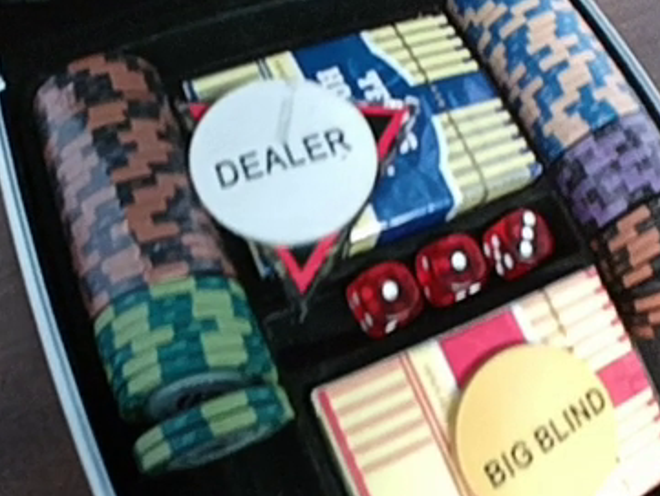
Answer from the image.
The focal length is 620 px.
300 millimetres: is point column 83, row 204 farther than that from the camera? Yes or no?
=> no
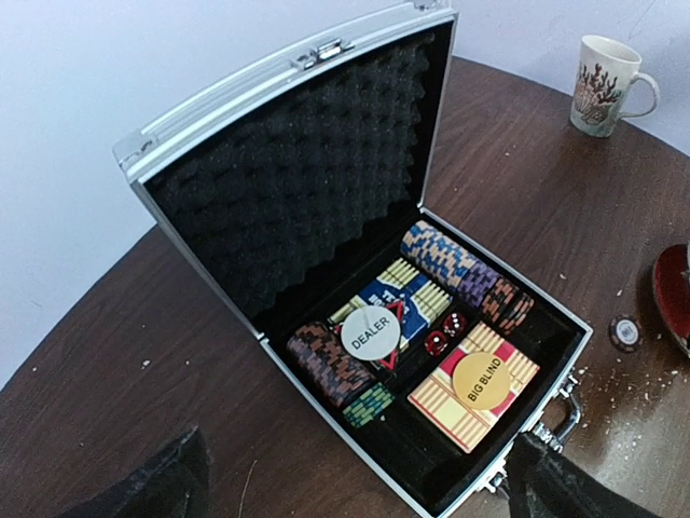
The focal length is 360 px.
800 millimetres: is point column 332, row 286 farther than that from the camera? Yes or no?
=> no
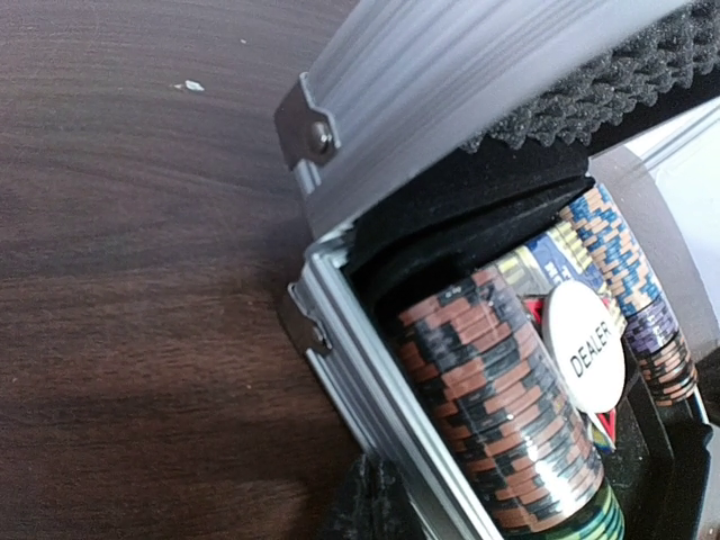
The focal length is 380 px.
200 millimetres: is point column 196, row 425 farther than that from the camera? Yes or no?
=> no
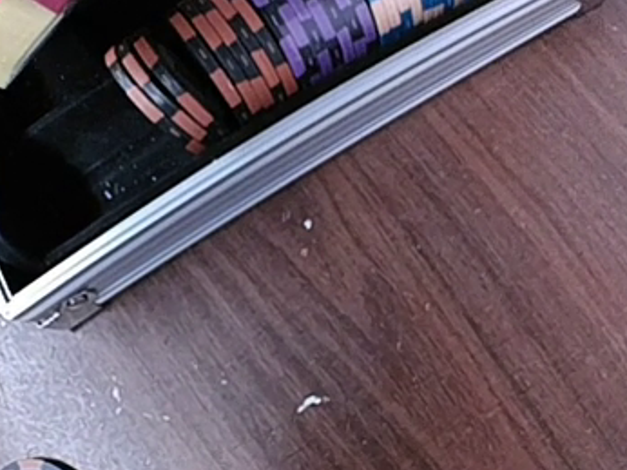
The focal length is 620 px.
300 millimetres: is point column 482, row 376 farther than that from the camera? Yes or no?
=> no
